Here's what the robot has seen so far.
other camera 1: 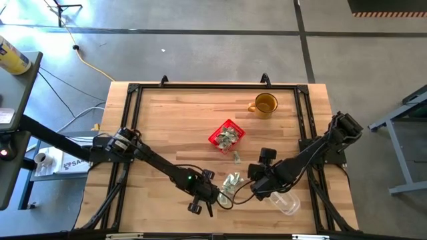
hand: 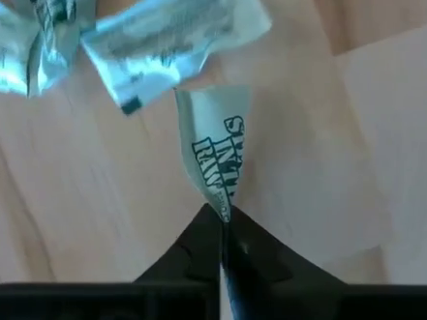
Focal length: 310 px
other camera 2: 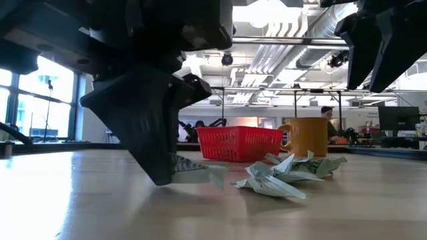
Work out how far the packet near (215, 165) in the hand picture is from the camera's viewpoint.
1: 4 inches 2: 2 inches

1: 4 inches

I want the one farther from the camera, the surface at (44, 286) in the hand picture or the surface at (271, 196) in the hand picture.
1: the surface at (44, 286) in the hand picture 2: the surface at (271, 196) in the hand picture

2: the surface at (271, 196) in the hand picture

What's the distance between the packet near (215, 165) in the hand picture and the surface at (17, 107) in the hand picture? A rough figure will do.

3 inches

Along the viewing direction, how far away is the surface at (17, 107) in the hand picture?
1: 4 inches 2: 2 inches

1: 4 inches

